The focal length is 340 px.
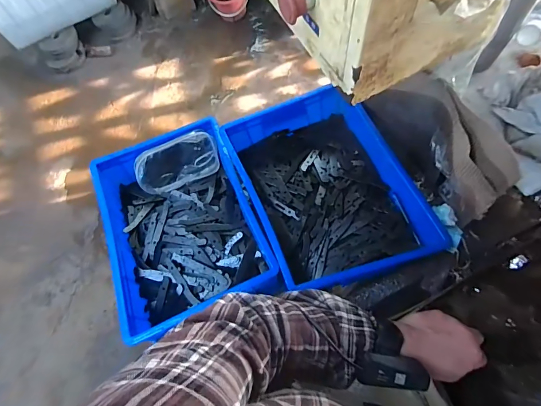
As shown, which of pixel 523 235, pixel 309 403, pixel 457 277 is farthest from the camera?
pixel 457 277

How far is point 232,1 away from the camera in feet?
6.04

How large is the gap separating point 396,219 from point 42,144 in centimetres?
173.2

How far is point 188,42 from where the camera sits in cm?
197.4

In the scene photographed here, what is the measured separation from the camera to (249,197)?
2.282 ft

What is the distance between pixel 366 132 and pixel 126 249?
563 mm

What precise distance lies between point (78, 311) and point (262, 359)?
1.37m

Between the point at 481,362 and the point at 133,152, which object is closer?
the point at 481,362

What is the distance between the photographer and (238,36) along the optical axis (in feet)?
6.38

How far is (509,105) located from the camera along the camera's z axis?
1.706ft

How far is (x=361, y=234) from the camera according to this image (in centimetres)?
70.6

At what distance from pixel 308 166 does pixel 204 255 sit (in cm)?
30.3

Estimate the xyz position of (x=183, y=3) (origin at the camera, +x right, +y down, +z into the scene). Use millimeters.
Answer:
(-482, -1097, 1857)

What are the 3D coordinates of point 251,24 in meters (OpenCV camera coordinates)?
(-0.111, -0.986, 1.890)

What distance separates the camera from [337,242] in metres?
0.71

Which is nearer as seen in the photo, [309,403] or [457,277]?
[309,403]

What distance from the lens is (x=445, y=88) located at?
0.51 m

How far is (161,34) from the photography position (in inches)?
76.67

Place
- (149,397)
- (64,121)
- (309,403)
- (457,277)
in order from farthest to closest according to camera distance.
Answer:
1. (64,121)
2. (457,277)
3. (309,403)
4. (149,397)

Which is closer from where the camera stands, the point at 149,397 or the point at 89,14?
the point at 149,397

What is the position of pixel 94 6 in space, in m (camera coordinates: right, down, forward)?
(-0.960, -1.069, 1.795)

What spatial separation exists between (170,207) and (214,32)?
61.75 inches

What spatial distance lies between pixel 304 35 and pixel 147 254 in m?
0.52
